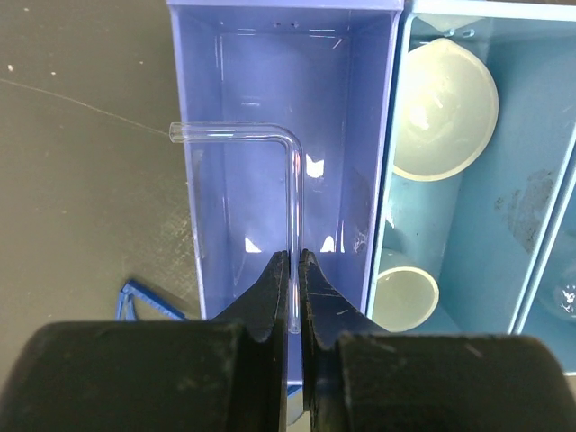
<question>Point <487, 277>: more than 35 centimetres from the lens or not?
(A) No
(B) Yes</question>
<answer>A</answer>
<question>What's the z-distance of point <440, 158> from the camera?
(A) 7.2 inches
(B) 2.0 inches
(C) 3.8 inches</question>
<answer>A</answer>
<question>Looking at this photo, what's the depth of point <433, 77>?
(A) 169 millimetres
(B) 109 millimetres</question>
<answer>A</answer>
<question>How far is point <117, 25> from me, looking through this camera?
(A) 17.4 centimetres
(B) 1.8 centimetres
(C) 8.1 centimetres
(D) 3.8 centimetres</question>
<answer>A</answer>
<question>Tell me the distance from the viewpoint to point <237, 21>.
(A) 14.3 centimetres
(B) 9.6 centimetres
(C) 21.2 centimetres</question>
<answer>A</answer>
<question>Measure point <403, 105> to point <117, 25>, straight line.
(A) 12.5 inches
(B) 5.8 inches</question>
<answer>B</answer>
